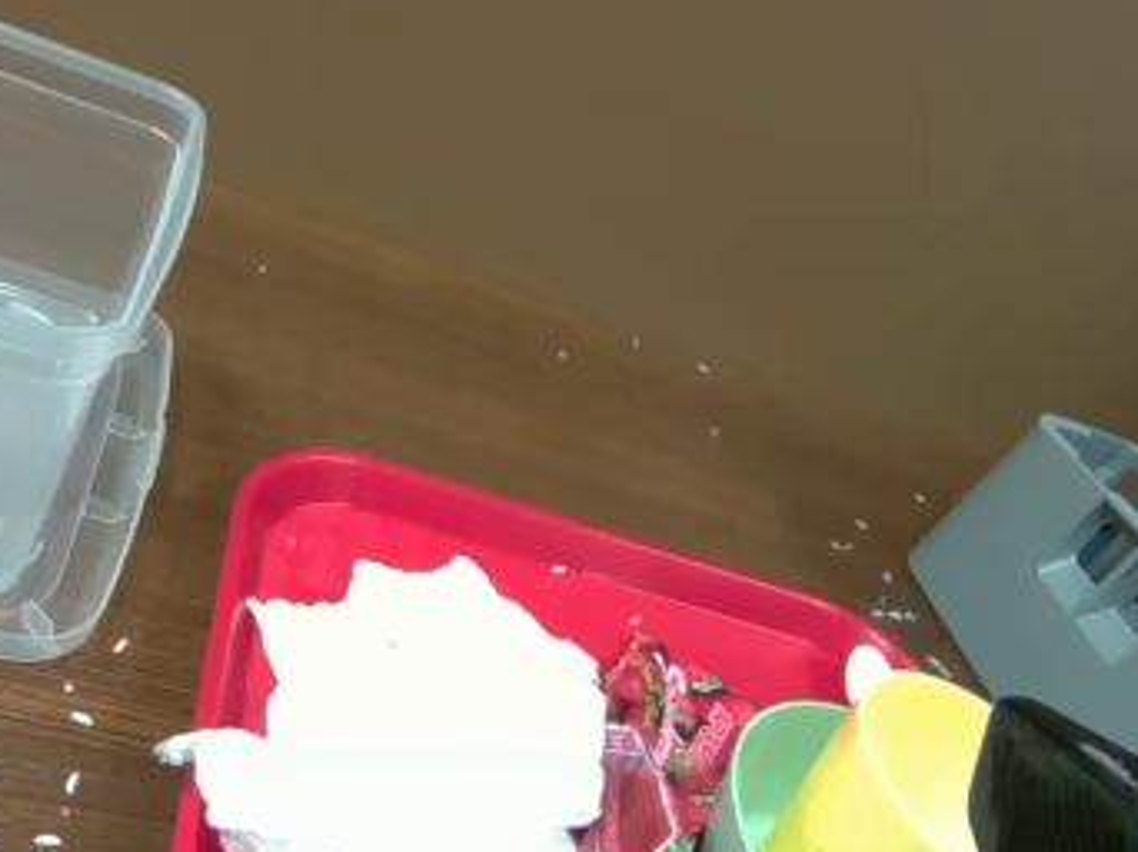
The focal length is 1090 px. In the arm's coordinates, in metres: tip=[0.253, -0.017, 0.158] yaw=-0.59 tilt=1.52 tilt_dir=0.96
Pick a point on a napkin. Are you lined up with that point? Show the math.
Napkin: pixel (407, 720)
Going straight down, the gripper lands: below the picture
Gap right in the picture ~ 0.055 m
Gap up in the picture ~ 0.163 m
Picture right, in the arm's axes = (cos(yaw), sin(yaw)) = (cos(-0.59), sin(-0.59)) = (0.831, -0.556)
Picture up, in the arm's axes = (-sin(yaw), cos(yaw)) = (0.556, 0.831)
Move = gap right * picture right + gap up * picture up = 0.055 * (0.831, -0.556) + 0.163 * (0.556, 0.831) = (0.136, 0.105) m
New position = tip + move = (0.253, -0.017) + (0.136, 0.105) = (0.389, 0.088) m
Distance to move = sqrt(0.136**2 + 0.105**2) = 0.172 m
Lined up (within 0.02 m)? 0.172 >= 0.02, so no
